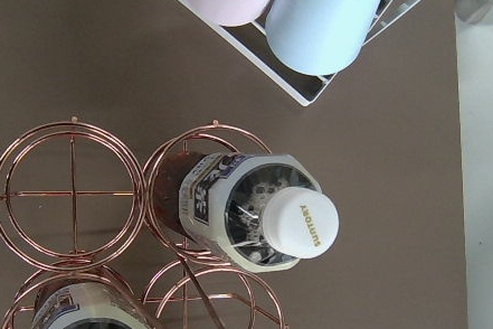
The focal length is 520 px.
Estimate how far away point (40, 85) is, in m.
0.431
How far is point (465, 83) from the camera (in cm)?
60.1
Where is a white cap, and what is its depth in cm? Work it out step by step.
Location: (301, 219)
Endpoints: (264, 210), (336, 234)
Span in the image = sqrt((336 - 264)^2 + (234 - 210)^2) = 76 px
True span ≈ 3.5 cm
Depth = focal length * true span / span in the image = 520 * 3.5 / 76 = 23.9 cm
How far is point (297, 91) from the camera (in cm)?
45.6
